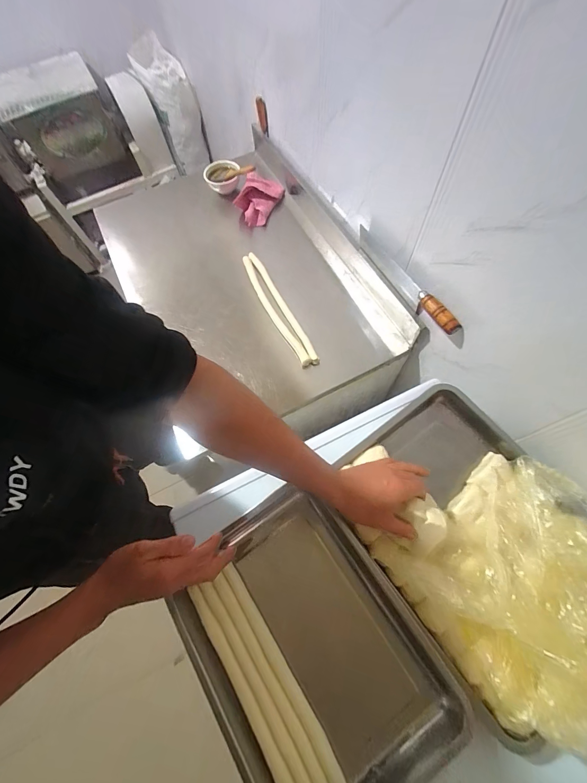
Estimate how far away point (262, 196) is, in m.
0.92
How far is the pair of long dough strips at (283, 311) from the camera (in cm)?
81.6
